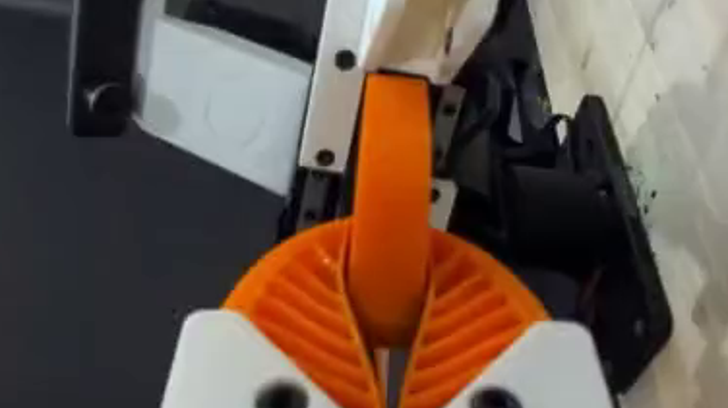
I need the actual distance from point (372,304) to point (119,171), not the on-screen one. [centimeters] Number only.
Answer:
270.2
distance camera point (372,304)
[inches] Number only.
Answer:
6.7
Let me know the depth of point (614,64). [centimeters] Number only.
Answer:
47.4
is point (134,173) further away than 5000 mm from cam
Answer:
nope
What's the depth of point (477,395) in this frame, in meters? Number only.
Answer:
0.141
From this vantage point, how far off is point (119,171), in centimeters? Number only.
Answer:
270.1
